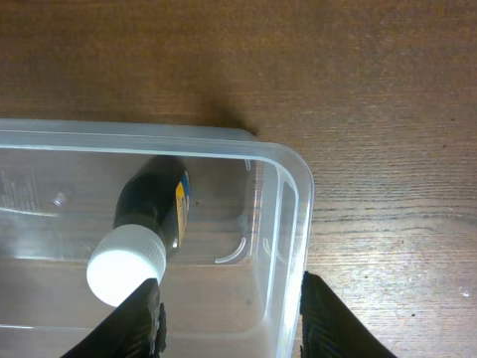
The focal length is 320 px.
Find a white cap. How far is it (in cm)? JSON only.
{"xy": [126, 262], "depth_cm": 13.4}
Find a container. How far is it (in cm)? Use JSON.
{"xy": [14, 182], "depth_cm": 24.3}
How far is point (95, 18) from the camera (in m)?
0.21
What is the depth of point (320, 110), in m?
0.22
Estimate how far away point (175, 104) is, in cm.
22.2
